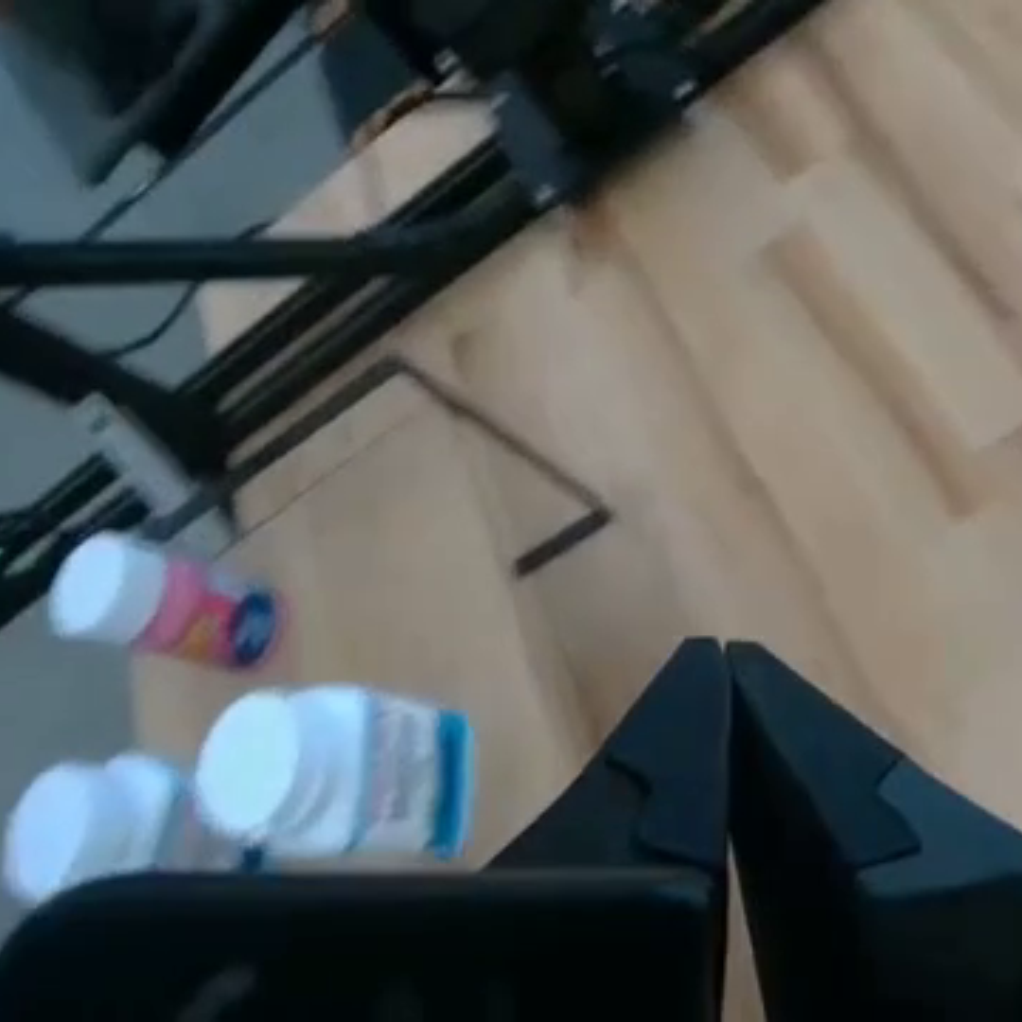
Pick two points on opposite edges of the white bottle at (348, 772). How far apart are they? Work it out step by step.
Real size ≈ 8.7 cm
Edge pixels: (197, 772), (472, 772)
Size in pixels = 472 − 197 = 275 px
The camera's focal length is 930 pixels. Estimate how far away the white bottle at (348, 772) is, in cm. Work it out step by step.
Distance = focal length × real size ÷ size in pixels = 930 × 8.7 ÷ 275 = 29.4 cm
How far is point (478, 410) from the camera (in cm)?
58.7
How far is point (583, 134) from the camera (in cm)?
58.6
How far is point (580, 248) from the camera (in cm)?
59.3
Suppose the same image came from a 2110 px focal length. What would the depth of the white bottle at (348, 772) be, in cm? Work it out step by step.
Distance = focal length × real size ÷ size in pixels = 2110 × 8.7 ÷ 275 = 66.8 cm
